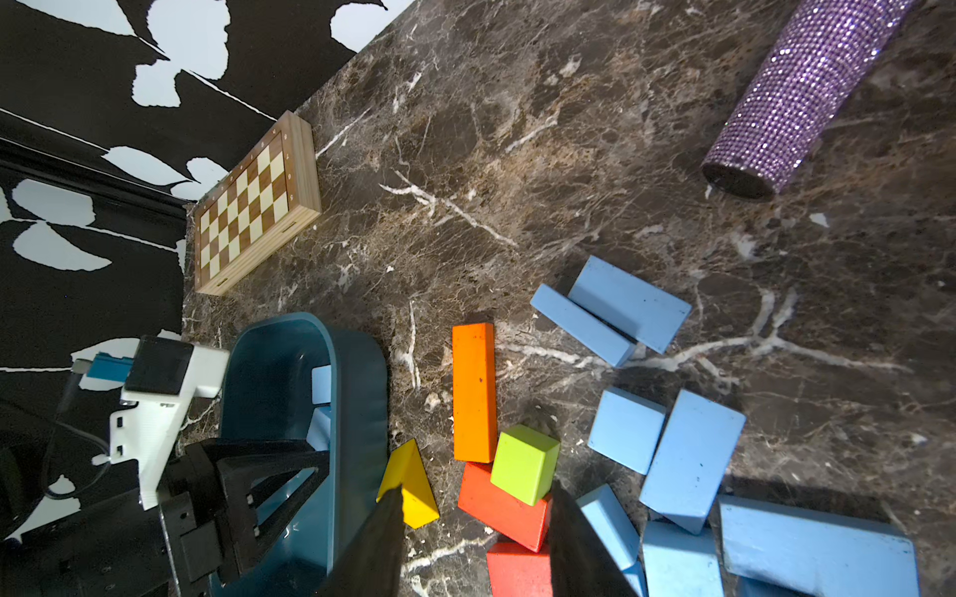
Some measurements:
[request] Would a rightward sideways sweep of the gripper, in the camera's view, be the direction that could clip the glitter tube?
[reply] Yes.
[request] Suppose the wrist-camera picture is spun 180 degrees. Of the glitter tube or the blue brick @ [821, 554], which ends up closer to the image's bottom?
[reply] The glitter tube.
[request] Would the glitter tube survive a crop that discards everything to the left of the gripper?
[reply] Yes.
